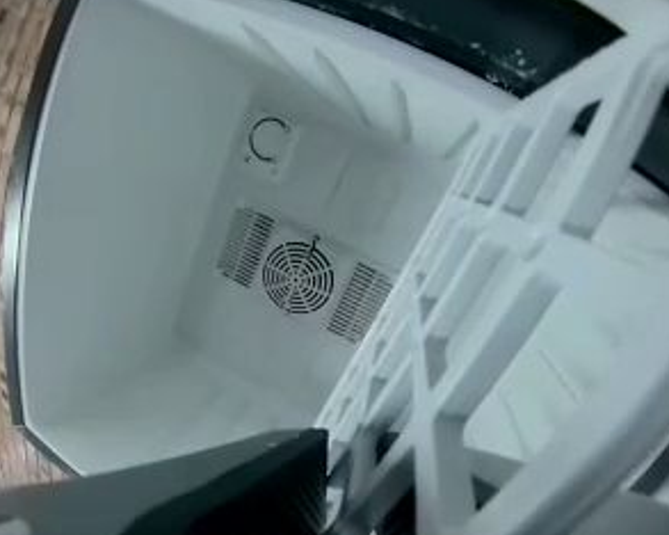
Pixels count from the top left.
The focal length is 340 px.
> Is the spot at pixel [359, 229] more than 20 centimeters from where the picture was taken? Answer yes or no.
Yes
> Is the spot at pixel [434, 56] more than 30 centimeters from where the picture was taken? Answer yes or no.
No
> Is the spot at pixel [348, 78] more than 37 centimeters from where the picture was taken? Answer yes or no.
No
